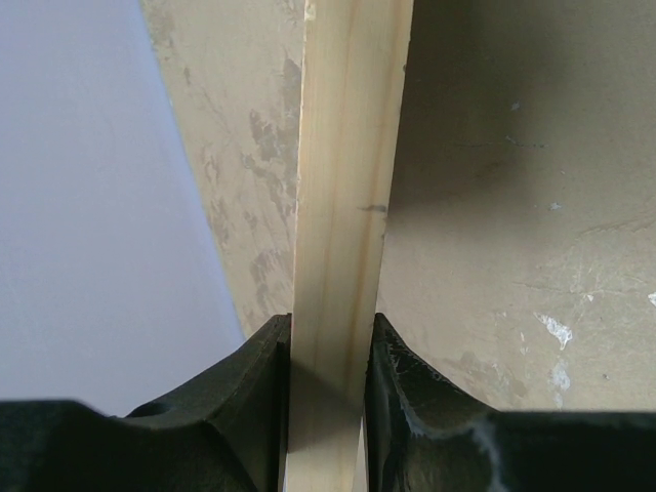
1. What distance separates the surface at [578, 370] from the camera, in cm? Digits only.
29.1
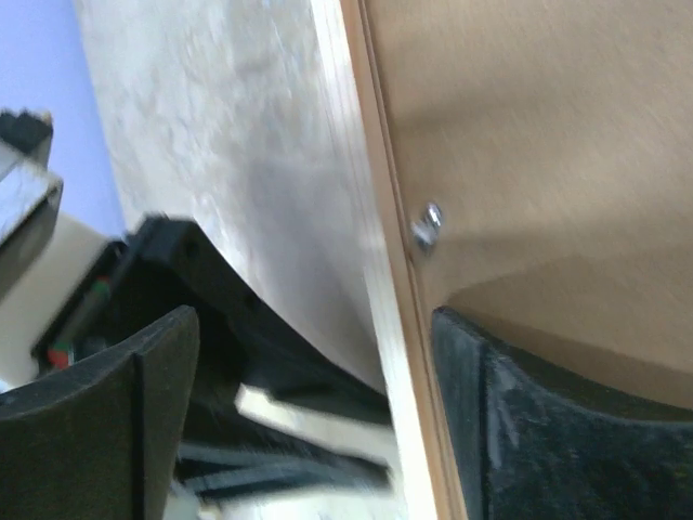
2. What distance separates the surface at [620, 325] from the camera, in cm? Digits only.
11.0
